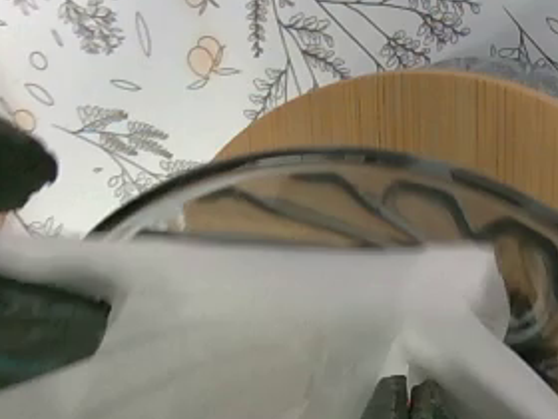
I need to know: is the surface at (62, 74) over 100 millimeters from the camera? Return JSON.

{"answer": true}

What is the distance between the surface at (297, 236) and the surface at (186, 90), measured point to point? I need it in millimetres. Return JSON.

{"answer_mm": 142}

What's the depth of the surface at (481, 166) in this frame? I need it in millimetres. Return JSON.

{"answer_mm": 145}

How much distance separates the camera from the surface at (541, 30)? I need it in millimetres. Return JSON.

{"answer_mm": 235}

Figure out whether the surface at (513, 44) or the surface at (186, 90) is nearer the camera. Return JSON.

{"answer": "surface at (513, 44)"}

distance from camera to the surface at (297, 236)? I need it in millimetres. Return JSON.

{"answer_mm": 149}

